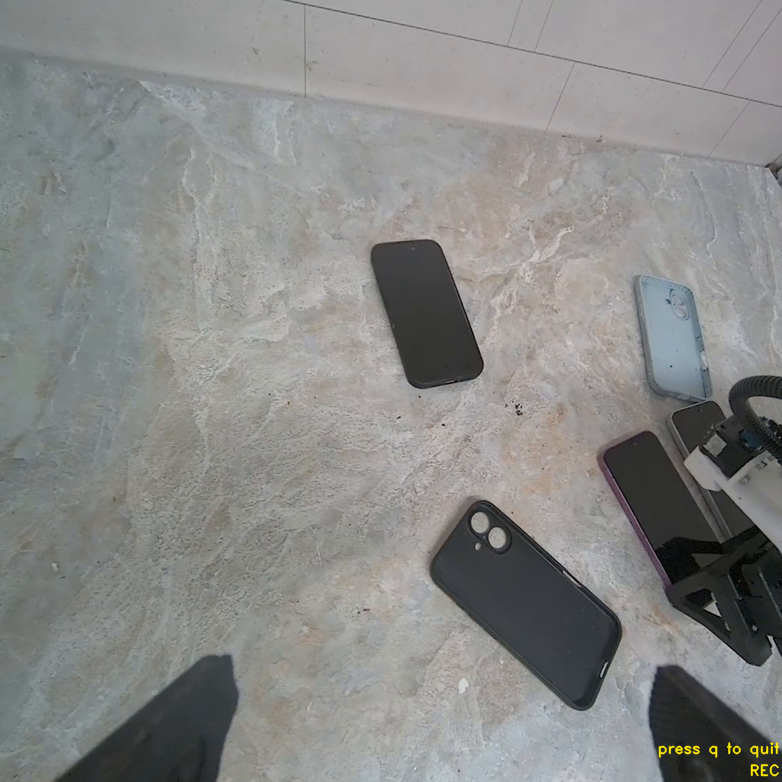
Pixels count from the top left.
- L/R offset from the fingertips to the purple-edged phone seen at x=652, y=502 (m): right 0.193
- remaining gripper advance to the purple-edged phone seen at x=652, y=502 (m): 0.270
